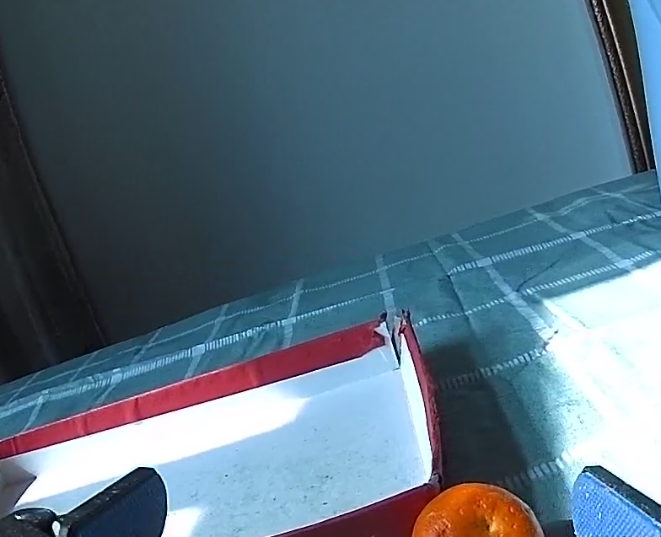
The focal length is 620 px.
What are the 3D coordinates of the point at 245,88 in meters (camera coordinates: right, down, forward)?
(-0.172, -0.365, 1.232)

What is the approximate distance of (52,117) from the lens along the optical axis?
1.363 metres

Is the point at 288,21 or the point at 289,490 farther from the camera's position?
the point at 288,21

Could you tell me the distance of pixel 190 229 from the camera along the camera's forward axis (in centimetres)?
135.5

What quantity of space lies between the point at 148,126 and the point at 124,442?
3.380 feet

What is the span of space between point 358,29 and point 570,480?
1.057m

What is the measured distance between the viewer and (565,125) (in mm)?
1077

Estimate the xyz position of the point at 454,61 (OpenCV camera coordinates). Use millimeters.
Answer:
(222, -384, 1107)

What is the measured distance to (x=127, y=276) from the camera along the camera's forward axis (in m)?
1.430

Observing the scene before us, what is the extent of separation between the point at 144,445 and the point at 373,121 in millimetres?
901

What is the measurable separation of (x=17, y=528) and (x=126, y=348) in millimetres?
660

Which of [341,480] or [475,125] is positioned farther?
[475,125]

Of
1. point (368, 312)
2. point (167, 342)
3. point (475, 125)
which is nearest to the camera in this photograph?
point (368, 312)

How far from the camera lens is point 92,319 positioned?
1.472 metres

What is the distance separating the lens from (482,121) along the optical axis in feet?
3.686

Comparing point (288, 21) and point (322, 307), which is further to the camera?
point (288, 21)

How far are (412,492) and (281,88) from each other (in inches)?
43.37

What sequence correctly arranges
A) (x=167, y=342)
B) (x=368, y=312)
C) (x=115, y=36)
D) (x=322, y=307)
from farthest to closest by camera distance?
(x=115, y=36)
(x=167, y=342)
(x=322, y=307)
(x=368, y=312)

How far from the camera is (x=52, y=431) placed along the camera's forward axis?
416mm

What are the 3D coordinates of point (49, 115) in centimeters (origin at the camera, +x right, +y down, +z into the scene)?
(-66.7, -37.0, 136.4)

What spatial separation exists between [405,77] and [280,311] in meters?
0.673

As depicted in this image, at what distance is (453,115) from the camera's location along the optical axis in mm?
1137

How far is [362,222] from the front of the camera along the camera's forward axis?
1251 mm
